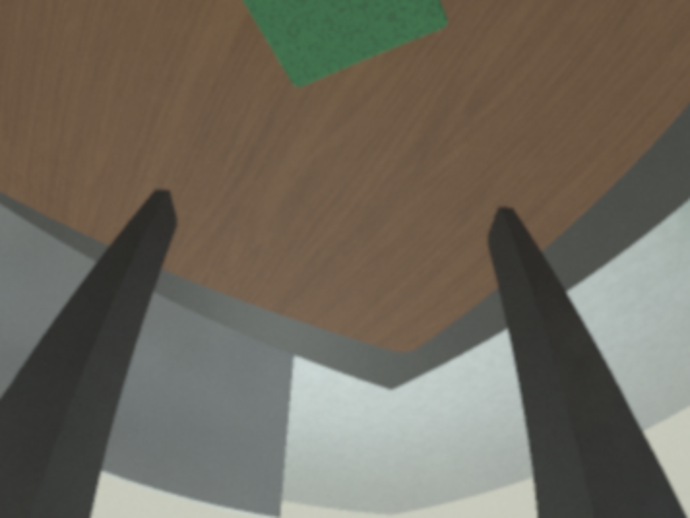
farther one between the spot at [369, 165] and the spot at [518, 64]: The spot at [369, 165]
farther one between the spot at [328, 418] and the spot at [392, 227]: The spot at [328, 418]
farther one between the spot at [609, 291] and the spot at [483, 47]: The spot at [609, 291]
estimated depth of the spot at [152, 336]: 0.543 m
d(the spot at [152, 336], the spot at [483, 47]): 0.523 m
